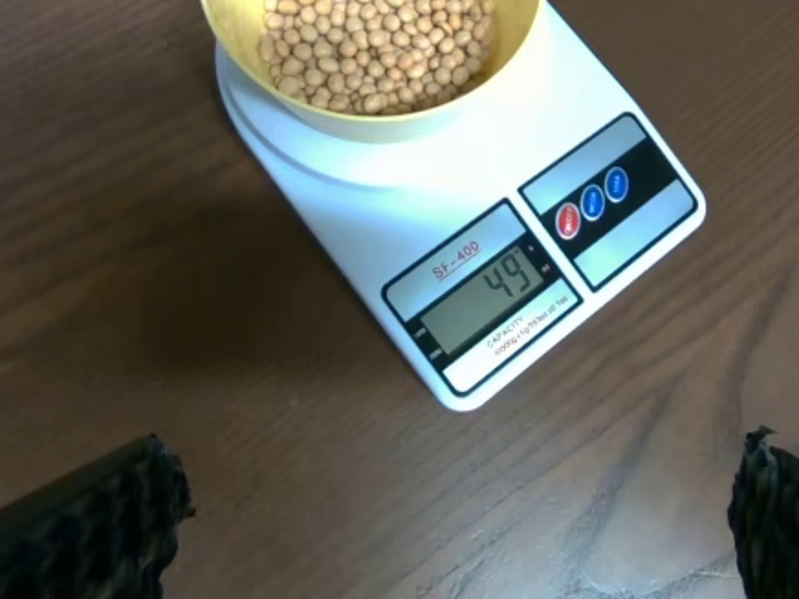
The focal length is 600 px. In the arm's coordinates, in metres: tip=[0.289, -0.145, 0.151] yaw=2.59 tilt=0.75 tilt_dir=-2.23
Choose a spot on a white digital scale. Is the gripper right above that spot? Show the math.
White digital scale: pixel (332, 178)
Where the gripper would land: (424, 458)
Offset right in the picture ≈ -0.041 m
Offset up in the picture ≈ 0.106 m
Picture right, in the arm's axes = (cos(yaw), sin(yaw)) = (cos(2.59), sin(2.59)) = (-0.852, 0.524)
Picture up, in the arm's axes = (-sin(yaw), cos(yaw)) = (-0.524, -0.852)
Move = offset right * picture right + offset up * picture up = -0.041 * (-0.852, 0.524) + 0.106 * (-0.524, -0.852) = (-0.021, -0.112) m
Target = tip + move = (0.289, -0.145) + (-0.021, -0.112) = (0.268, -0.257) m
Length of the move = sqrt((-0.021)^2 + (-0.112)^2) = 0.114 m
Lined up (within 0.02 m)? 0.114 >= 0.02, so no
